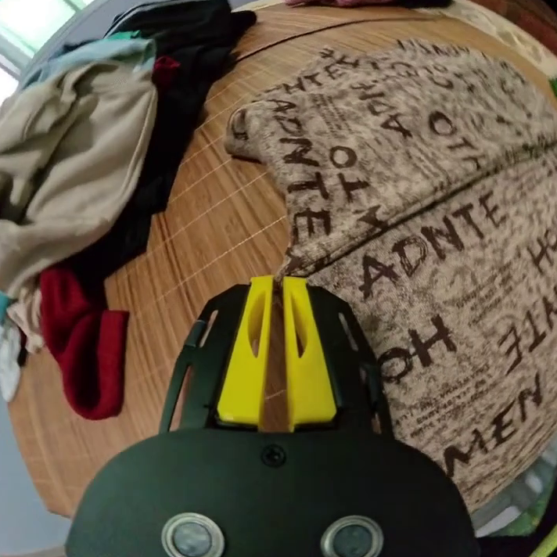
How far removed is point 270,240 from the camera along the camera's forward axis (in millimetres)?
297

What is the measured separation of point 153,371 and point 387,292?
0.350 metres

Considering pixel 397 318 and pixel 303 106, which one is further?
pixel 303 106

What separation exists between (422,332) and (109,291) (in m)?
0.532

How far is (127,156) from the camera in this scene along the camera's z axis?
1.054ft

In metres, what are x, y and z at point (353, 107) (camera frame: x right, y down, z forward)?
(0.127, -0.288, 0.298)

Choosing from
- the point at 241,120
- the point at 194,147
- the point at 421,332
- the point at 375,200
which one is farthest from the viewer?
the point at 194,147

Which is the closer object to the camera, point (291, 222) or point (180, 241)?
point (291, 222)

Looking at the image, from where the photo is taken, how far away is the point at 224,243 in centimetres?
31.7

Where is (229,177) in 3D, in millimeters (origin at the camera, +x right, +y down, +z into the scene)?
(-83, -173, 351)

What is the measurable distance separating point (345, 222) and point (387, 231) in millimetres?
53

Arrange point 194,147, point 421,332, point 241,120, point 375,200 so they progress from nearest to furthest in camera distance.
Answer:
point 421,332, point 375,200, point 241,120, point 194,147

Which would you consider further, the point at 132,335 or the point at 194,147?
the point at 194,147

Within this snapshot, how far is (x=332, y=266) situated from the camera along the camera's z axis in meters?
0.251

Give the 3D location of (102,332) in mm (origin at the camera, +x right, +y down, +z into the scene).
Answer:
(-334, 101, 332)

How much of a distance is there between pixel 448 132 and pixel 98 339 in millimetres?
701

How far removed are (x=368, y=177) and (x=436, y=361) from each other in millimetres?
239

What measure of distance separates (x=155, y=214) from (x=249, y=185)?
202mm

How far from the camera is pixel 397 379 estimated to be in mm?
206

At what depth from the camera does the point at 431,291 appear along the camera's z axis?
21.7 cm

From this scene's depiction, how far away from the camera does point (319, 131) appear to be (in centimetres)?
29.9

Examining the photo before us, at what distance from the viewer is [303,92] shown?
348 mm

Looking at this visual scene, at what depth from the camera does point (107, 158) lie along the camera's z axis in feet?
0.973
